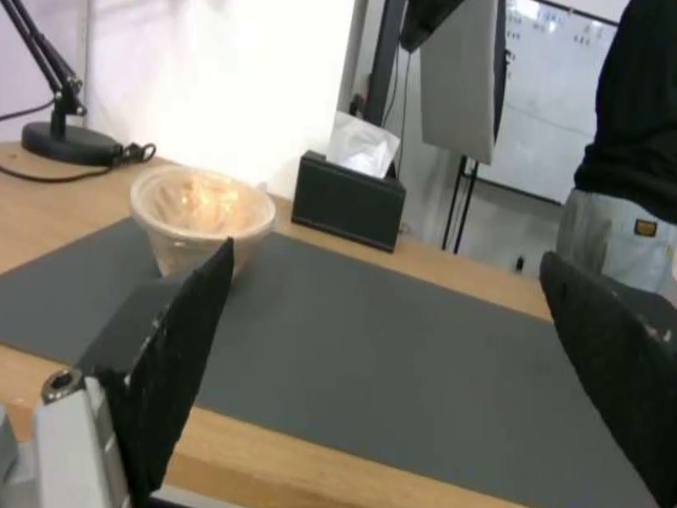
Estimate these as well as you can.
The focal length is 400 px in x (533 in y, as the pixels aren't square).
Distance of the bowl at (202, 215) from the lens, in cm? 50.5
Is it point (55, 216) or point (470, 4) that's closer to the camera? point (55, 216)
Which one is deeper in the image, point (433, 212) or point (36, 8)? point (433, 212)
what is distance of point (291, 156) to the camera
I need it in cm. 85.5
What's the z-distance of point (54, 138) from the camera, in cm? 66.2
